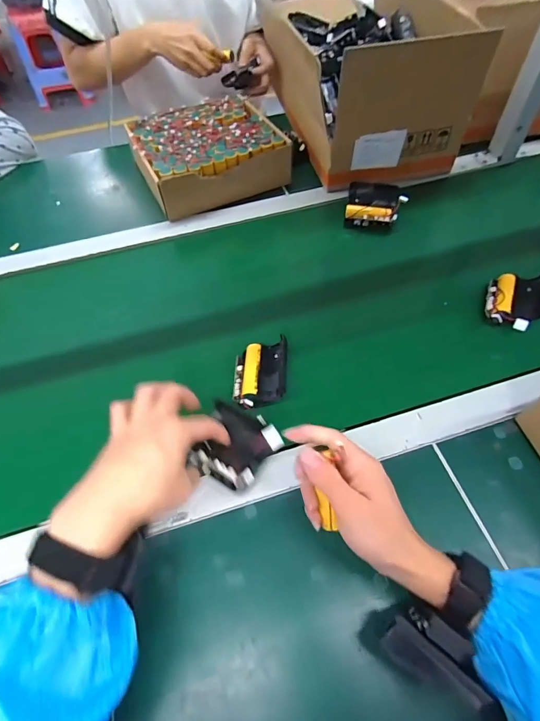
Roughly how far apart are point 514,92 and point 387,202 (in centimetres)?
30.3

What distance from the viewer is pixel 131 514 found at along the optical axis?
27.1cm

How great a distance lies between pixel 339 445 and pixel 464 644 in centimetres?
15.6

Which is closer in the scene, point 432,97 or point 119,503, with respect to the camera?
point 119,503

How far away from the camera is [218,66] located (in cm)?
78.0

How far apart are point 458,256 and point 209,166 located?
1.793 feet

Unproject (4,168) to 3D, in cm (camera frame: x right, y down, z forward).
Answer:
(-52.6, -37.9, 75.5)

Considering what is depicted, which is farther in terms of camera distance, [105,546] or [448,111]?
[448,111]

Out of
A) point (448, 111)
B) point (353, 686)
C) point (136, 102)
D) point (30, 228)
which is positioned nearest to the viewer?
point (353, 686)

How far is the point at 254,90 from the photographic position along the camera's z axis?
82.8 centimetres

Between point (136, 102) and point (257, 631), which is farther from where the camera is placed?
point (136, 102)

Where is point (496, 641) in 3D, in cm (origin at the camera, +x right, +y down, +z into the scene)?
(15.6, 19.3, 27.0)

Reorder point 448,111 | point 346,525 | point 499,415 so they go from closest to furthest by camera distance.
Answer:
point 346,525
point 499,415
point 448,111

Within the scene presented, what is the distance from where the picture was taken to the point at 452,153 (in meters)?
0.686

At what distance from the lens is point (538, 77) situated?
0.623 meters

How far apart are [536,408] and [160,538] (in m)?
0.399

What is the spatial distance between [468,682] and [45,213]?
3.355 feet

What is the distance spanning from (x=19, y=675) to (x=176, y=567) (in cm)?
16.8

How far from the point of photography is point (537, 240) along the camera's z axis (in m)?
0.984

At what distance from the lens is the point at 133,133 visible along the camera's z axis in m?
0.679

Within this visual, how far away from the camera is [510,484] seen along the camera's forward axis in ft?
1.303

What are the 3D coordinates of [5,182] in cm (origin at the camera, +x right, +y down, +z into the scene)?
(-53.0, -35.7, 76.5)

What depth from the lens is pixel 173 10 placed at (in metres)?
0.805
